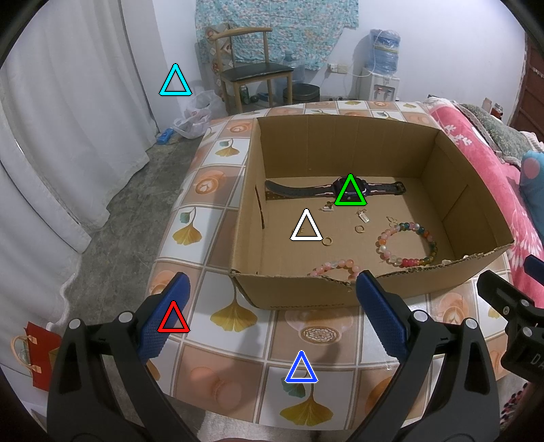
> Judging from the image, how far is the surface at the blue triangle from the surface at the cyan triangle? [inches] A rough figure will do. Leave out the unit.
66
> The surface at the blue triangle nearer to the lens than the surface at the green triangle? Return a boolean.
True
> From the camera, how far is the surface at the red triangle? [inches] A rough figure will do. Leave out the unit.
3
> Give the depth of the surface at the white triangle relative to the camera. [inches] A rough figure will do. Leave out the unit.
11
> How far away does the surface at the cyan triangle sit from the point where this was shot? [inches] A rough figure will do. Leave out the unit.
45
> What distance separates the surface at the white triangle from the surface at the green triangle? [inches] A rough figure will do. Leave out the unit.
3
